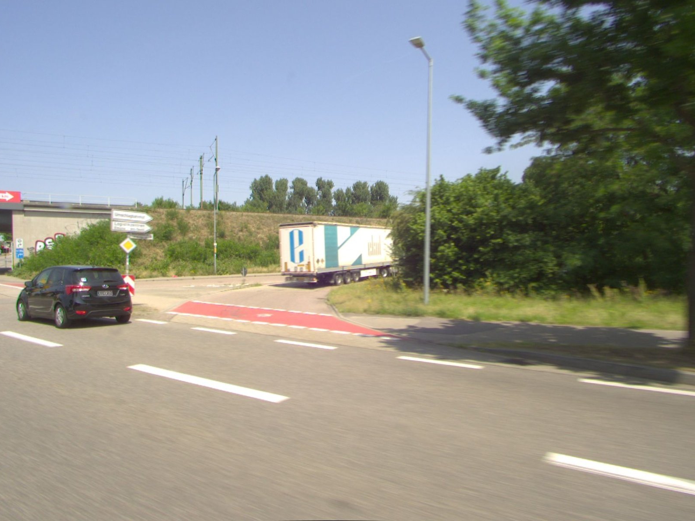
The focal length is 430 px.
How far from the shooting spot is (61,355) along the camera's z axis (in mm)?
7275

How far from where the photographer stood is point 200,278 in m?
33.7

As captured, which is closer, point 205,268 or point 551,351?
point 551,351

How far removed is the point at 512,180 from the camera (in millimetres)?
19712

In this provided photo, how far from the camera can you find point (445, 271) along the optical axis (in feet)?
62.0

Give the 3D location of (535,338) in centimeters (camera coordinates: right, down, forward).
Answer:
(428, 172, 989)

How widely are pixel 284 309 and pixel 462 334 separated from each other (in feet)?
26.0

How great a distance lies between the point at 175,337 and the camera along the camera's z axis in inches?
363

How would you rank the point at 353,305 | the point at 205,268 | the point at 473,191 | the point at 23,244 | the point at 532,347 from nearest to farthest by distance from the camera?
the point at 532,347 → the point at 353,305 → the point at 473,191 → the point at 205,268 → the point at 23,244

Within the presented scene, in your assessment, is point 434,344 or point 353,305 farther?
point 353,305

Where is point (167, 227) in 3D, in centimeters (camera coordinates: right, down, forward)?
(-1760, -311, 4101)

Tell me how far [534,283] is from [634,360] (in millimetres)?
10160

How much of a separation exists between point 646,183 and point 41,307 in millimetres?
18802

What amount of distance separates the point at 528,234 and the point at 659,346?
10528 millimetres

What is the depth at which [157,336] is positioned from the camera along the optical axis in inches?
372

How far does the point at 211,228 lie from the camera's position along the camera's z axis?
1740 inches

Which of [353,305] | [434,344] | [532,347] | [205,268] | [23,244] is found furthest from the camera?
[23,244]

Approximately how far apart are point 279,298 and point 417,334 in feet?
37.2

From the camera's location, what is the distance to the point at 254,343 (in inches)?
349

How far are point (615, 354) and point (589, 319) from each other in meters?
3.80

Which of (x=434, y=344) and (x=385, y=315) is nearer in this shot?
(x=434, y=344)

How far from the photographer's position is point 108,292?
10687 millimetres

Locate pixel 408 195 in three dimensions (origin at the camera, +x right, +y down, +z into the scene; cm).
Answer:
(335, -344, 2366)
